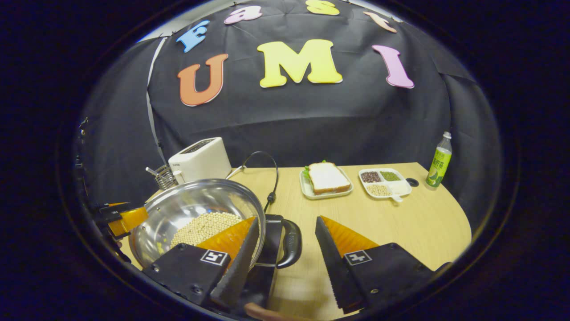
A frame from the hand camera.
Prompt: Find the depth of the pot at (187,207). Give it in centimeters.
Response: 24 cm

Prompt: Find the depth of the sandwich plate at (327,178). Give it in centimeters.
Response: 40 cm

Prompt: Find the depth of the divided dish at (385,182). Give it in centimeters.
Response: 37 cm

Prompt: Find the depth of pixel (364,104). Give it in centimeters.
Response: 52 cm

Prompt: Find the depth of pixel (345,191). Give it in centimeters.
Response: 38 cm

